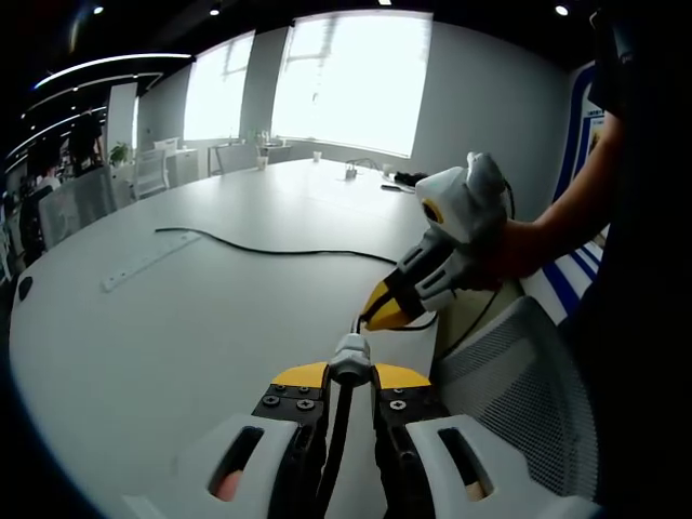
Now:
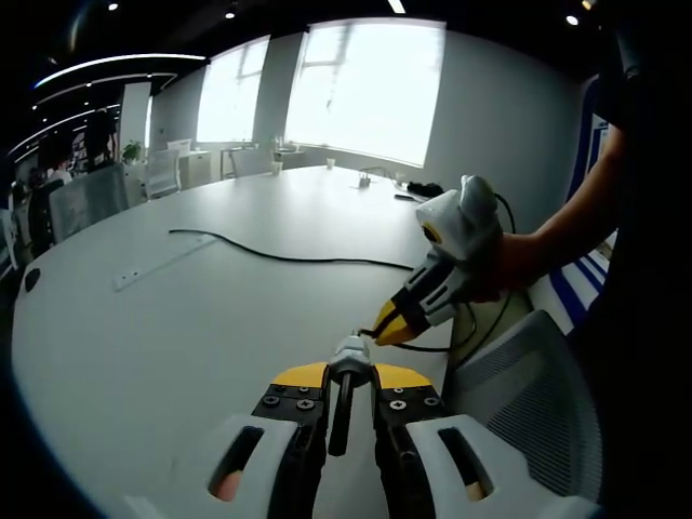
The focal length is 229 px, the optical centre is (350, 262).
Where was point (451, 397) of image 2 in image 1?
[439, 388]
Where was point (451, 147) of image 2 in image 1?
[438, 137]
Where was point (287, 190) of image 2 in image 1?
[273, 185]
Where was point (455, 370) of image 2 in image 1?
[441, 360]
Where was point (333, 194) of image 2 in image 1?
[319, 186]
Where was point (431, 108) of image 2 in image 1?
[418, 99]
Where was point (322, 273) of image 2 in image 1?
[308, 265]
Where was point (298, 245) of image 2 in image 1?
[284, 239]
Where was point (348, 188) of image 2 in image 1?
[335, 180]
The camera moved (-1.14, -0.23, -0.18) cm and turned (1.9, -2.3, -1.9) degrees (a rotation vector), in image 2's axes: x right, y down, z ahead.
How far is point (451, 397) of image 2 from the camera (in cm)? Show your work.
In image 1: (439, 388)
Lens distortion: too large to triangulate
Estimated depth ≈ 27.1 cm
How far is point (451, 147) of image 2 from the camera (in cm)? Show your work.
In image 1: (438, 137)
Lens distortion: too large to triangulate
Estimated depth ≈ 203.1 cm
